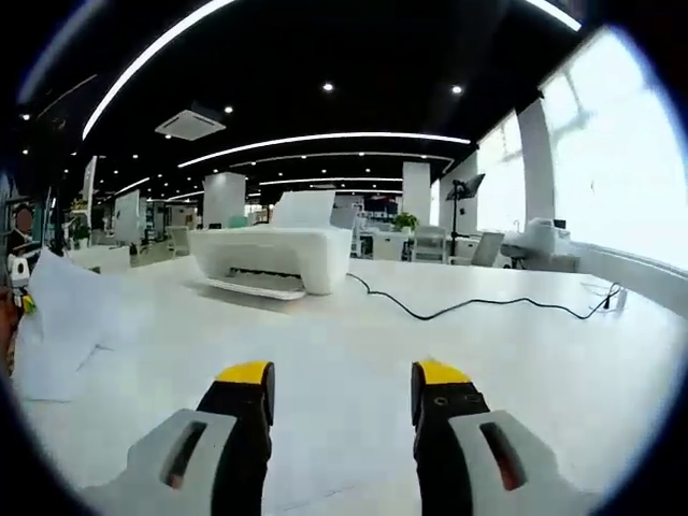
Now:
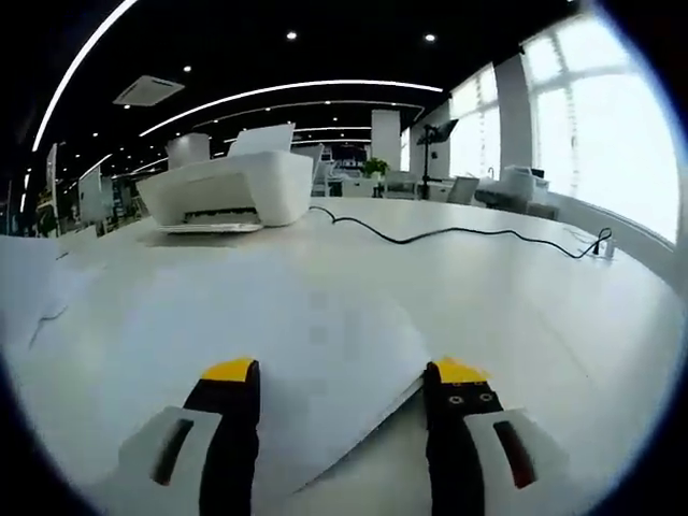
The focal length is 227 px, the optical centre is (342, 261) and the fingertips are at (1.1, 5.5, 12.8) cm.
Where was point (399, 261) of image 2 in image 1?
[423, 339]
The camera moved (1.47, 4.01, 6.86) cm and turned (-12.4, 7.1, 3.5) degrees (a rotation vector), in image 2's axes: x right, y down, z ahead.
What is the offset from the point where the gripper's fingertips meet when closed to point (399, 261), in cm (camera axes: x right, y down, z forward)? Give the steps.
In image 1: (423, 339)
Lens distortion: too large to triangulate
Estimated depth ≈ 27.9 cm
Right of the camera = (x - centre x) × depth / focal length = (399 - 342) × 27.9 / 227 = 7.0 cm
Down from the camera = (y - centre y) × depth / focal length = (261 - 261) × 27.9 / 227 = 0.0 cm
From the fingertips = (right, down, depth) - fingertips = (7.0, 0.0, 27.9) - (1.1, 5.5, 12.8) = (5.9, -5.5, 15.1) cm
Would the fingertips close on that exact spot? no
